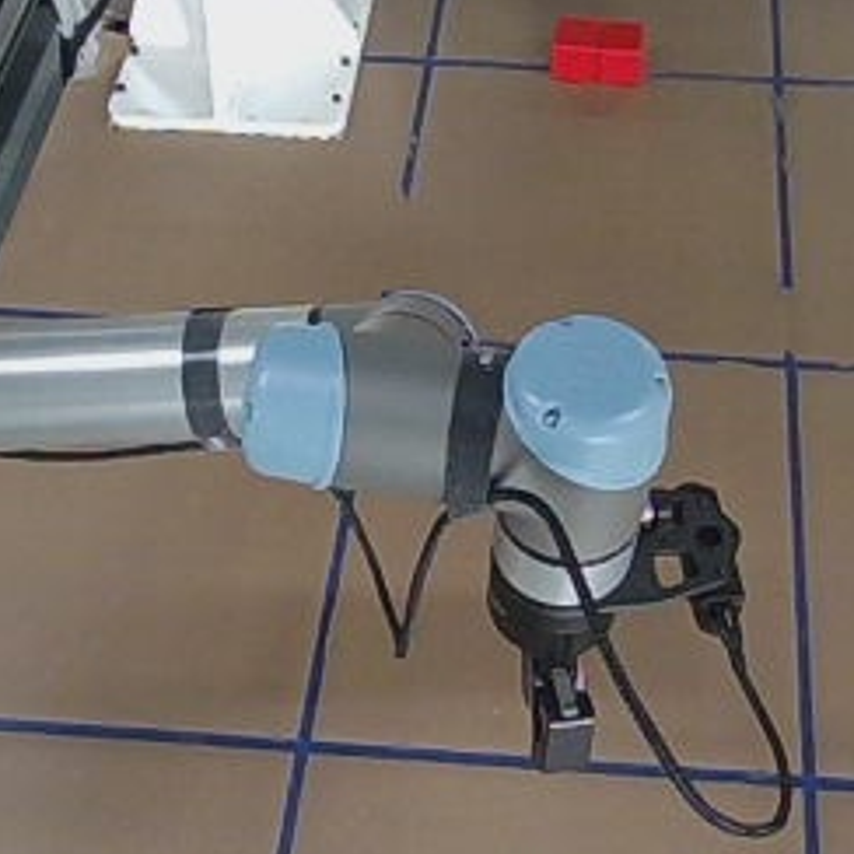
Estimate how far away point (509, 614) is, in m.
0.70
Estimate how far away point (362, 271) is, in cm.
130.4
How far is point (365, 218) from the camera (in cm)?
134.4
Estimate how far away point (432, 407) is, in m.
0.58
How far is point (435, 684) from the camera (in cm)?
105.3
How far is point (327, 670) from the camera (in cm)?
105.9
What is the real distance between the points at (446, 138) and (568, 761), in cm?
83.4
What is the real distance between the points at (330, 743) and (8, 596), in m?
0.31
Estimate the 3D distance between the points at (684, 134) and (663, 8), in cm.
21.6
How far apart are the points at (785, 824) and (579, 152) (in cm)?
73.4
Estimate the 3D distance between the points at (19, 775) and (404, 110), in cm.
78.8
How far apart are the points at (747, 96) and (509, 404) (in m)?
0.96
